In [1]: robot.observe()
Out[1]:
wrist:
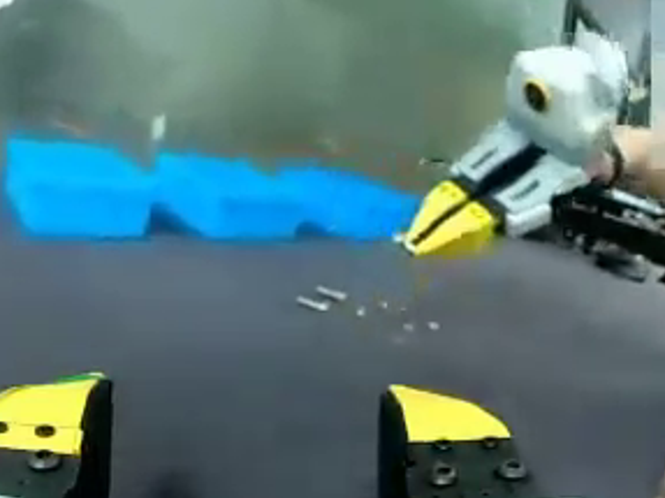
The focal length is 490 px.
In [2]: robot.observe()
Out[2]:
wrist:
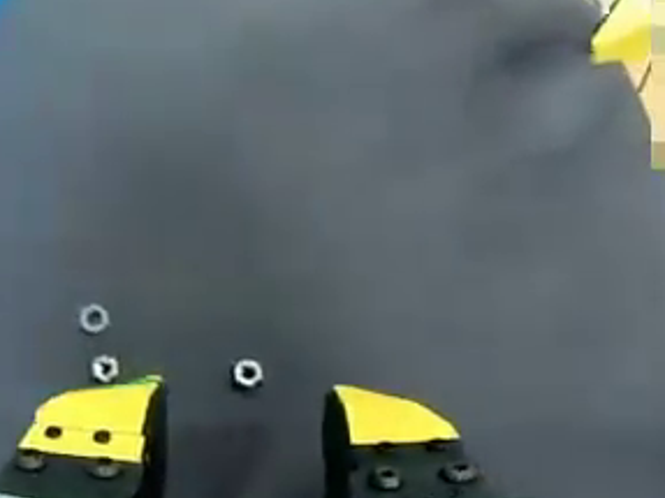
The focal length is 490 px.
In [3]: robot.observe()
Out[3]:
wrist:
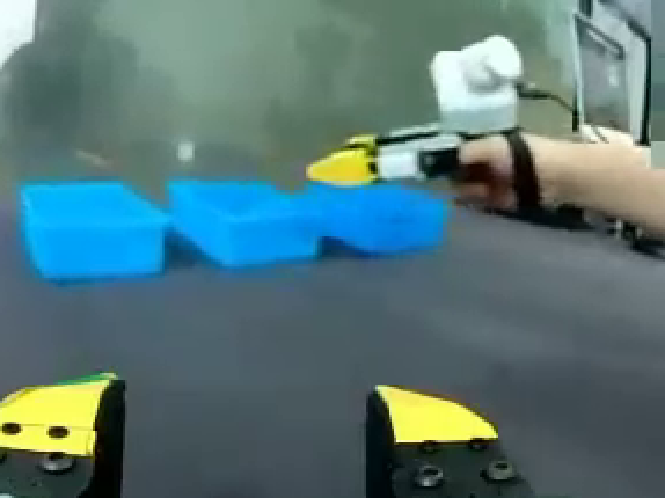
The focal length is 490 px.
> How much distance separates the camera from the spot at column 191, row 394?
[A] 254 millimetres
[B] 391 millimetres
A
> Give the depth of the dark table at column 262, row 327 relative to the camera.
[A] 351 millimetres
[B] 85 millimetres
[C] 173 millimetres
A
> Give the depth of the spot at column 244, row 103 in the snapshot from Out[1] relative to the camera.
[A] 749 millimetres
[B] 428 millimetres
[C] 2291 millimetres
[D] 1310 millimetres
A
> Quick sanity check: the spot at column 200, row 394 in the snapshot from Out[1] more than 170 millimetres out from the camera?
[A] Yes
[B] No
A
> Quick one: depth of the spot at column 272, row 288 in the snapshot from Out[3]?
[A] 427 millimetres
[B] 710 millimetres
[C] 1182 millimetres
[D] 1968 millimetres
A
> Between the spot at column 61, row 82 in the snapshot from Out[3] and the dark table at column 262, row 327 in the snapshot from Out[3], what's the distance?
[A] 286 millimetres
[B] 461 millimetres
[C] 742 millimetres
B
